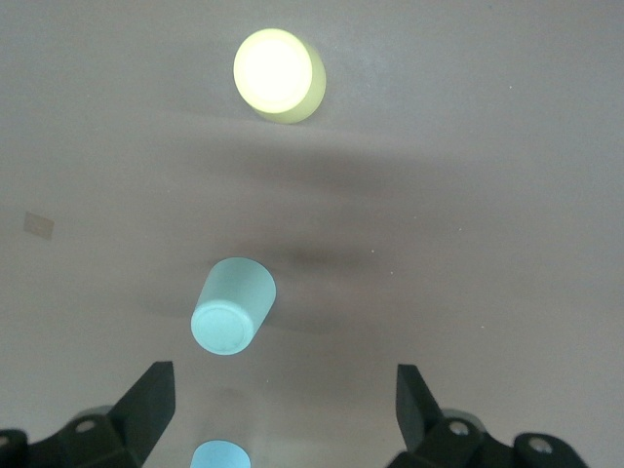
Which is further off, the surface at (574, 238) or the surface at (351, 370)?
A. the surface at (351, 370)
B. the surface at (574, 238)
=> A
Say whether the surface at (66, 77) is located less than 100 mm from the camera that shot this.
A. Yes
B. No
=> B
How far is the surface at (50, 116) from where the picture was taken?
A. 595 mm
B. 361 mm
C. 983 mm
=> B
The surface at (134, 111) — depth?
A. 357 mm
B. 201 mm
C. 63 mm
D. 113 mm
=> A
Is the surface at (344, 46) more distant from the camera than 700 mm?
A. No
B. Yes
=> A
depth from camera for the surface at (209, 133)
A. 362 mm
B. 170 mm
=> A
